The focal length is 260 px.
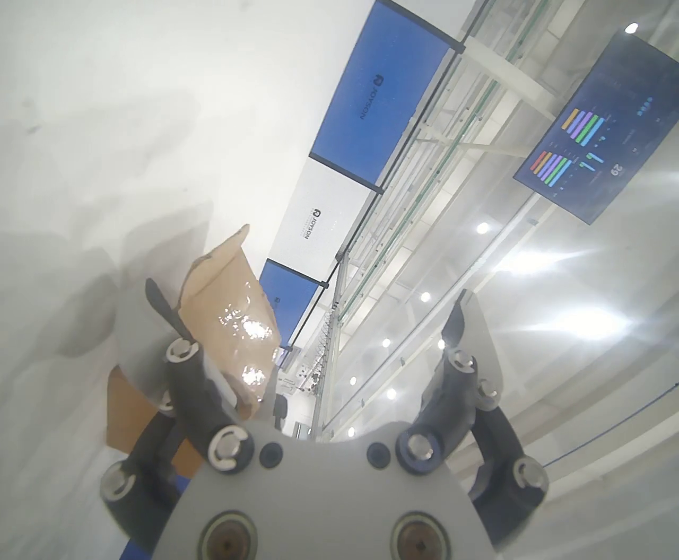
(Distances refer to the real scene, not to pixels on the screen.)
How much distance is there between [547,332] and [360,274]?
3749mm

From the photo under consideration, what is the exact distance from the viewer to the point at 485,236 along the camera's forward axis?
440.0cm

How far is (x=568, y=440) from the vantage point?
348.7 cm

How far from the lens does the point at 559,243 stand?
3.483 m

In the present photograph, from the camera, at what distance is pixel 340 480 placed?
5.5 centimetres

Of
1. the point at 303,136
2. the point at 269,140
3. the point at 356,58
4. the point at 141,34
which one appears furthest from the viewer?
the point at 356,58

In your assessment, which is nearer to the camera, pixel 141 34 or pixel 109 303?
pixel 141 34

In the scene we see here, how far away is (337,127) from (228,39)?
2.972m

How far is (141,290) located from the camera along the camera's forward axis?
3.63 inches

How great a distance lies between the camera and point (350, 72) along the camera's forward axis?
7.976ft

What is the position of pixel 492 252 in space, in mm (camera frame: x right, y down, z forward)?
(2648, -451, 4084)

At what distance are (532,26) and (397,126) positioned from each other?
2473mm

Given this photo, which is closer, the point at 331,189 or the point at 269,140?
the point at 269,140

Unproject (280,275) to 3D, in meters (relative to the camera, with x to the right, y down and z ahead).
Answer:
(-0.659, -0.059, 3.439)

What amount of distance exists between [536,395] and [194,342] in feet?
17.625

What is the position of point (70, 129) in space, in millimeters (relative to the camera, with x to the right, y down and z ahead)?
(-65, -38, 58)

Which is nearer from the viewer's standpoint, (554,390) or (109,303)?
(109,303)

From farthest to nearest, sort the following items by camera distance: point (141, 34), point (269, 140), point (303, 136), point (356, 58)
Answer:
point (356, 58) > point (303, 136) > point (269, 140) > point (141, 34)

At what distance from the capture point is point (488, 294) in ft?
14.521

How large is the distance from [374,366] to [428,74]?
532.7 cm

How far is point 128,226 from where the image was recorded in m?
0.097

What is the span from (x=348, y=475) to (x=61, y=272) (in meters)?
0.102

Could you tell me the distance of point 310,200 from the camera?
2953mm
